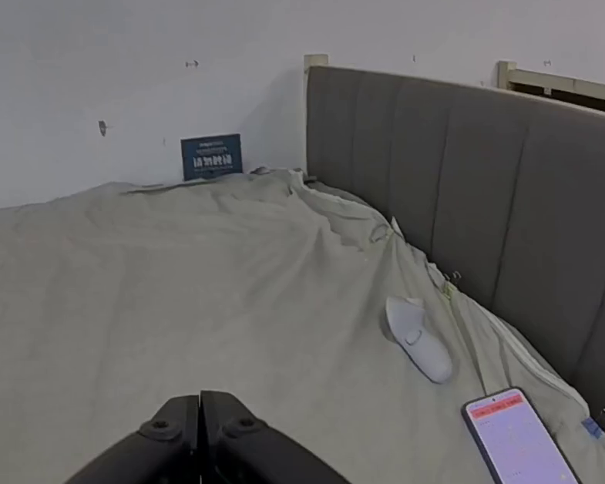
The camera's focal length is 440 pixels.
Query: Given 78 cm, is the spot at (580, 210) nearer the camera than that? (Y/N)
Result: Y.
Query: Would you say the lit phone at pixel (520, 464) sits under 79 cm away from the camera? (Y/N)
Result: Y.
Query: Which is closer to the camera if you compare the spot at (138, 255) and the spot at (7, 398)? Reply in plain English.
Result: In the comparison between the spot at (138, 255) and the spot at (7, 398), the closer to the camera is the spot at (7, 398).
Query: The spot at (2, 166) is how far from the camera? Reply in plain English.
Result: Relative to the camera, the spot at (2, 166) sits at a depth of 103.7 cm.
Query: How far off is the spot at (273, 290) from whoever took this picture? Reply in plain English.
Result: The spot at (273, 290) appears at a camera distance of 66.7 cm.
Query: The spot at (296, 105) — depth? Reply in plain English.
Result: The depth of the spot at (296, 105) is 130.4 cm.
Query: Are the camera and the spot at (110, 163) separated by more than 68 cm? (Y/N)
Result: Y.
